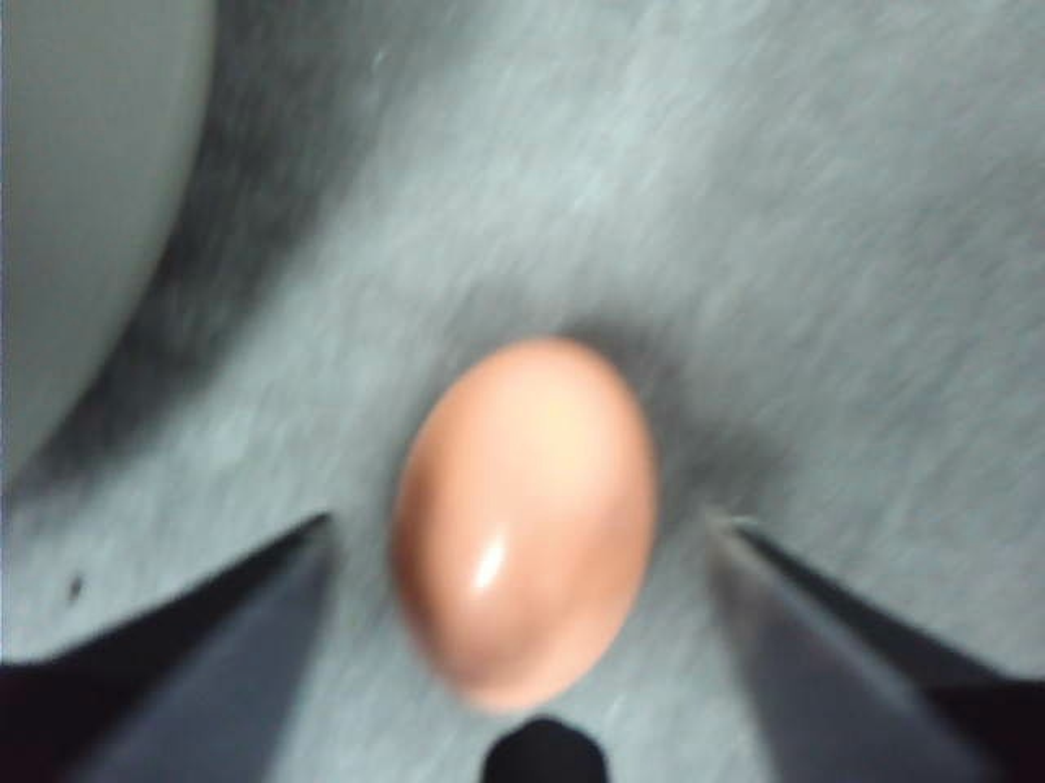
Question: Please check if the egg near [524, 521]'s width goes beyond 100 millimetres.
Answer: no

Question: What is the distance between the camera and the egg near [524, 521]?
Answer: 0.112 metres

